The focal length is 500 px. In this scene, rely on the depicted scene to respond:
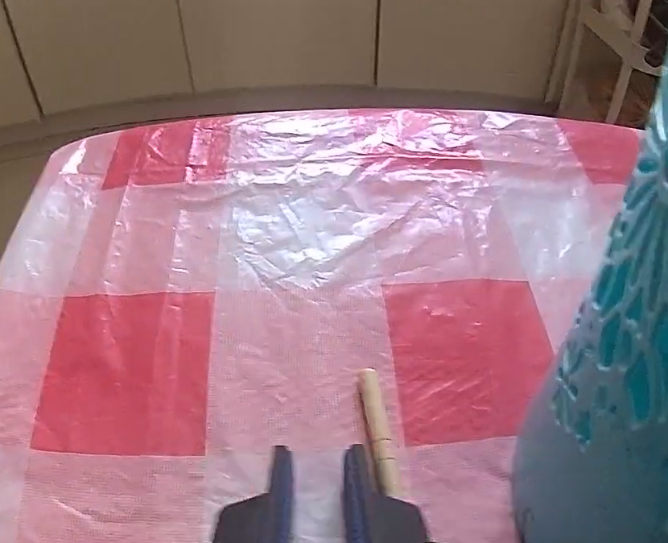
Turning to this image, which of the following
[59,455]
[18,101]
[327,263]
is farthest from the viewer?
[18,101]

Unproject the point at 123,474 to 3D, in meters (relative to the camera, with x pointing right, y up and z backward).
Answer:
(-0.058, -0.055, -0.120)

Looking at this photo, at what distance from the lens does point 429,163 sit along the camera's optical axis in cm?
21.2

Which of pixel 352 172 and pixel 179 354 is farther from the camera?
pixel 352 172

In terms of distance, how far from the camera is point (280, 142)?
8.57 inches

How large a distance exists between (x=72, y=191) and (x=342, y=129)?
0.408 feet

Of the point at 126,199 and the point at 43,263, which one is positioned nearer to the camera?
the point at 43,263

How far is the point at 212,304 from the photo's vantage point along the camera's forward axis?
0.159 metres

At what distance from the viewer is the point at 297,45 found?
35.07 inches

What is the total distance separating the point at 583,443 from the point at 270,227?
0.443 ft

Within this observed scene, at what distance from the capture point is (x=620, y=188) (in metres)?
0.210

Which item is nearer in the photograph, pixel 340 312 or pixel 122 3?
pixel 340 312

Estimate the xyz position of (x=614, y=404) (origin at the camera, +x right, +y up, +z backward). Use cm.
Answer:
(4.1, -1.8, -6.3)

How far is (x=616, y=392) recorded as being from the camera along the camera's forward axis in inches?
2.44

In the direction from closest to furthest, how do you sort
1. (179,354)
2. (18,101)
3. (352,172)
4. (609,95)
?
(179,354), (352,172), (609,95), (18,101)

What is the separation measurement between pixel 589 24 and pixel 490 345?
0.874 meters

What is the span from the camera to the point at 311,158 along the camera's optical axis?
21.1cm

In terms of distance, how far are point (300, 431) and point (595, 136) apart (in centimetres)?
22.1

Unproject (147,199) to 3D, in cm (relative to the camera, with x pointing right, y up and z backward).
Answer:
(-7.5, 3.1, -19.0)

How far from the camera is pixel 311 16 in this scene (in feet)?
2.755

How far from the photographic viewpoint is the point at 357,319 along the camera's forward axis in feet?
0.517

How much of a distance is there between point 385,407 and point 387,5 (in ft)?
2.856

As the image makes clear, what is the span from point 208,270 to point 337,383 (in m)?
0.061
